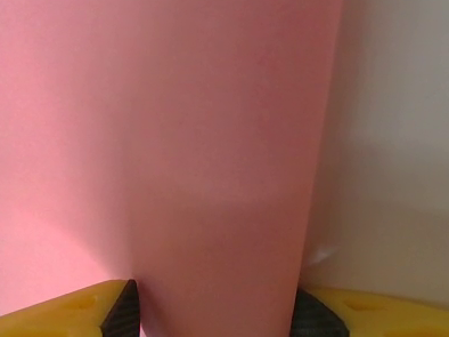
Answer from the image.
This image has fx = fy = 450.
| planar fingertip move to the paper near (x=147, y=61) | 12 millimeters to the left, 52 millimeters up |
